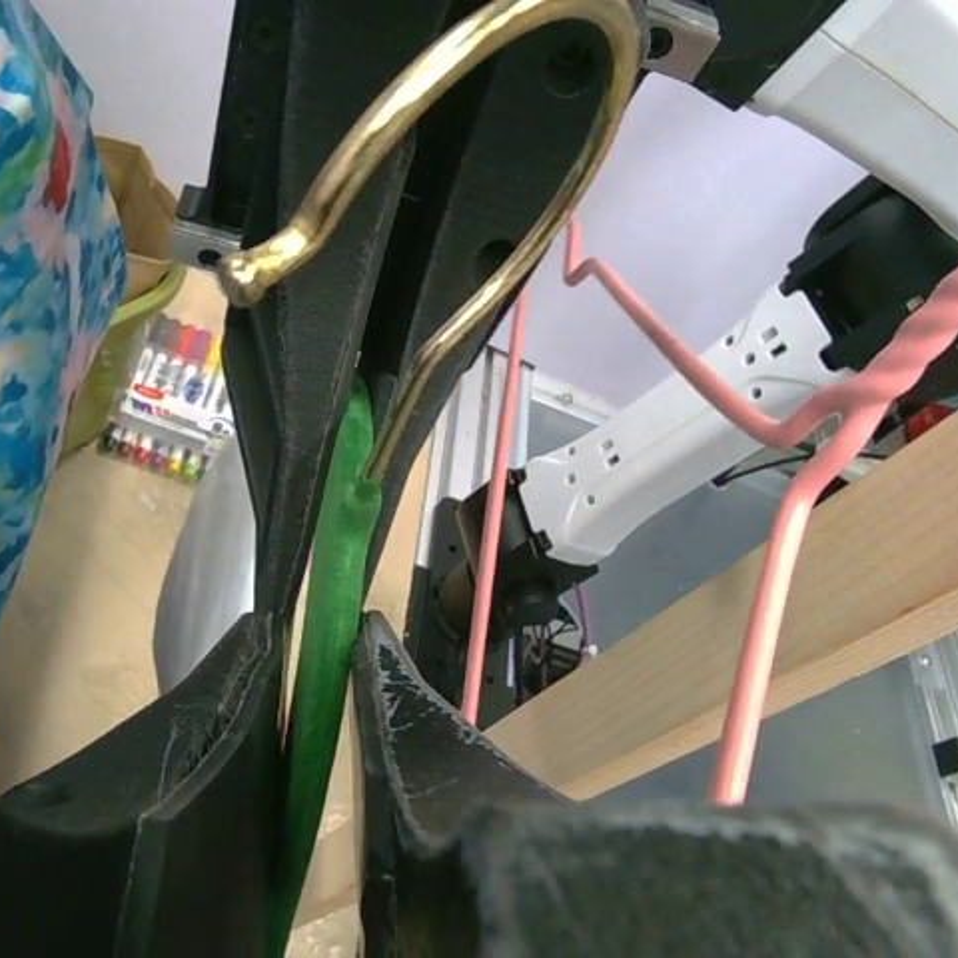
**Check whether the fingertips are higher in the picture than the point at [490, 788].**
yes

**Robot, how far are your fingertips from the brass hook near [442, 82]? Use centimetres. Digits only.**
9.0

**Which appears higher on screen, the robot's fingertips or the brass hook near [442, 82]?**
the brass hook near [442, 82]

